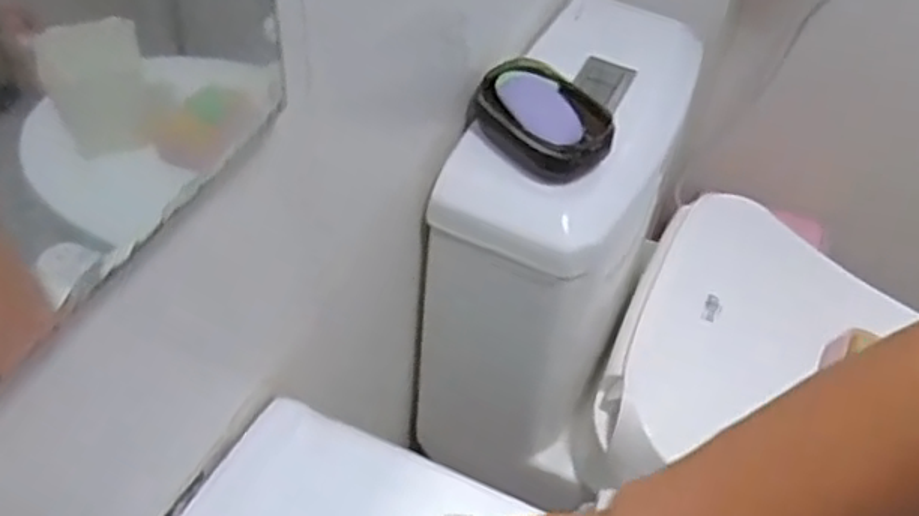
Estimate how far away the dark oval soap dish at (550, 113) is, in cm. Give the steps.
Edge pixels: (486, 73), (599, 163)
Actual span ≈ 11.7 cm
Span in pixels = √((599 − 486)² + (163 − 73)²) = 144 px
Focal length ≈ 870 px
Depth = focal length × actual span / span in pixels = 870 × 11.7 / 144 = 70.7 cm
